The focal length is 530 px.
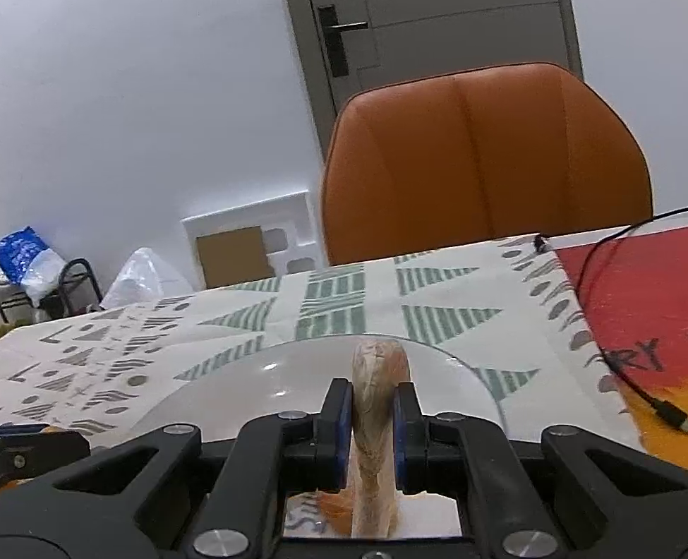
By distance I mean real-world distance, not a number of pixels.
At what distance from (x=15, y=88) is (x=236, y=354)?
6.207ft

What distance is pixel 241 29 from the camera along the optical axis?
153.4cm

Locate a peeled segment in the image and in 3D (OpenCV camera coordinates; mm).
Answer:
(377,392), at (8, 27, 124)

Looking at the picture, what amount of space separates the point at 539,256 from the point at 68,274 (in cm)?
188.4

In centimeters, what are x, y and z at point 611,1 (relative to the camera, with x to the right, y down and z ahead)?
(70.2, -73.9, 112.7)

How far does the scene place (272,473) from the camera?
76 mm

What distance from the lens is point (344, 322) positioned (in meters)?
0.415

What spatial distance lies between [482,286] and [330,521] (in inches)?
9.88

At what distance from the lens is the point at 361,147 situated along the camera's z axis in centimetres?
70.7

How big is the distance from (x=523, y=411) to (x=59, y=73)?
6.405 ft

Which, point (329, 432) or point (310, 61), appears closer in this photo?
point (329, 432)

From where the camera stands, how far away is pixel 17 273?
171.9 centimetres

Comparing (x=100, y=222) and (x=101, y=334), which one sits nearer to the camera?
(x=101, y=334)

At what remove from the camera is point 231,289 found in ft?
1.786

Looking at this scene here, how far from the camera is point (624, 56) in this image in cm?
116.0

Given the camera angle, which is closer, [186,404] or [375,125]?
[186,404]

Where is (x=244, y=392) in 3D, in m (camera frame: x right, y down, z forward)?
(-0.062, 0.070, 0.317)

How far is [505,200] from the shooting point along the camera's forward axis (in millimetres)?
745
